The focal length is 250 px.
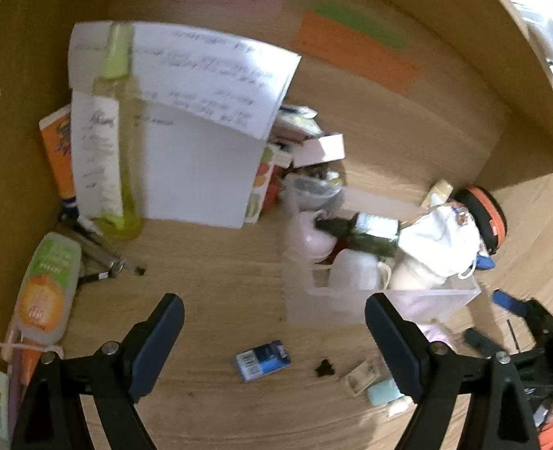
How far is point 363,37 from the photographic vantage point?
0.876 feet

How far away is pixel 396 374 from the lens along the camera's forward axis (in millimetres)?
71

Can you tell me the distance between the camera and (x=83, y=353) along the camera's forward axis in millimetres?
144

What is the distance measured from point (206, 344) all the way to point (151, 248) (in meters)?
0.12

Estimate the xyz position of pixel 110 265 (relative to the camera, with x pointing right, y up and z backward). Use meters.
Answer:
(-0.164, -0.039, -0.206)

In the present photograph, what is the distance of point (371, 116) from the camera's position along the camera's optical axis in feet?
1.18

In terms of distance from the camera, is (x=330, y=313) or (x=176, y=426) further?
(x=330, y=313)

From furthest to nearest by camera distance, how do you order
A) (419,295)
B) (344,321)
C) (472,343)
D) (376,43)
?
(376,43), (344,321), (419,295), (472,343)

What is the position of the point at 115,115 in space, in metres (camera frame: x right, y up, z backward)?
(-0.126, 0.086, -0.153)

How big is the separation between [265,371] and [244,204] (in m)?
0.18

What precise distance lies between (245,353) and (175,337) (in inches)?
4.62

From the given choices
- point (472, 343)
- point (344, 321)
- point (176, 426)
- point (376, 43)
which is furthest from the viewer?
point (376, 43)

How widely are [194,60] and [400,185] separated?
0.45m

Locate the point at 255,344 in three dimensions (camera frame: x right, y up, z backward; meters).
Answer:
(-0.019, -0.108, -0.209)

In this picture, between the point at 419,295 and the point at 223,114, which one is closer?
the point at 223,114

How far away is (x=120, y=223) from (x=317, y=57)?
32.2cm

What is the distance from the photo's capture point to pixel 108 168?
181mm

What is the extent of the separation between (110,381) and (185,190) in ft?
0.77

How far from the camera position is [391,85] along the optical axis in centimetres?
32.3

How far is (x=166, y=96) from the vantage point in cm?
16.8

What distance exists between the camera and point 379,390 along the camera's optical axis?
0.19m

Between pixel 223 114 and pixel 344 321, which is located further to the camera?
pixel 344 321

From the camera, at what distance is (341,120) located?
0.36 meters
